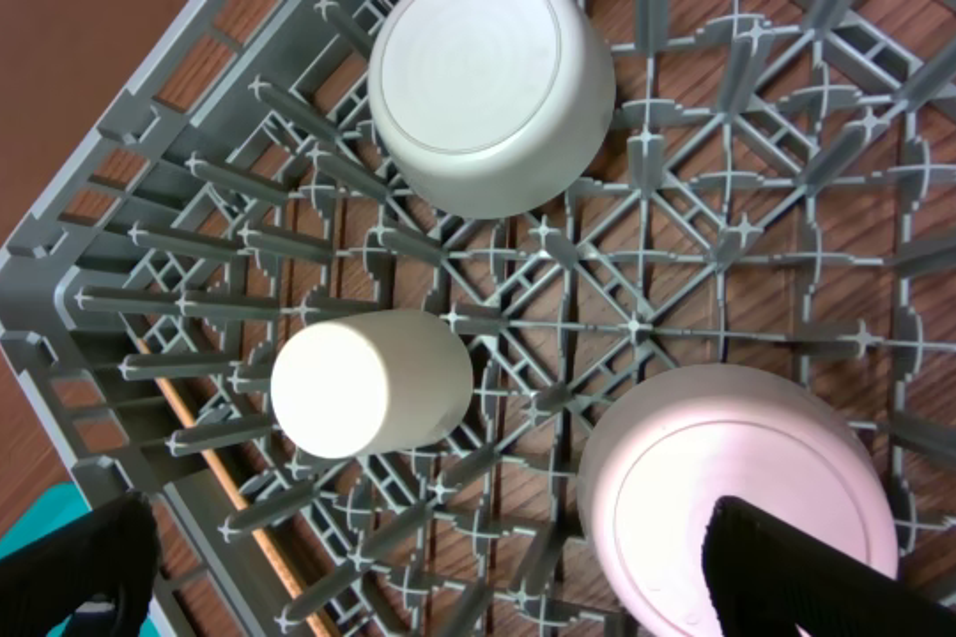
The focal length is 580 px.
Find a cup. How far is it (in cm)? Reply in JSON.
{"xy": [372, 383], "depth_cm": 23.1}
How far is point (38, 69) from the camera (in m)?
0.465
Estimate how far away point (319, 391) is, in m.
0.238
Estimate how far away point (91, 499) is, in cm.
30.3
